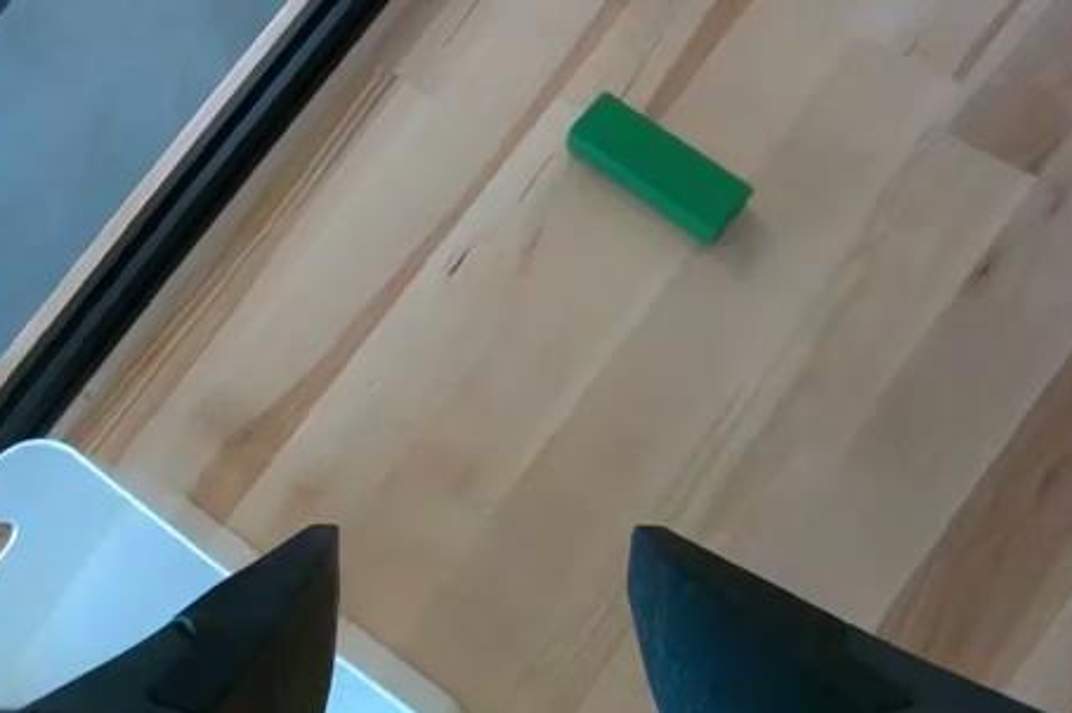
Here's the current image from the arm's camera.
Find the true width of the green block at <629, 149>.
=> 2.7 centimeters
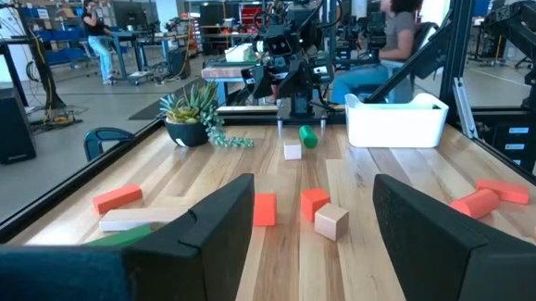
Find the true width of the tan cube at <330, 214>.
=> 4.2 centimeters
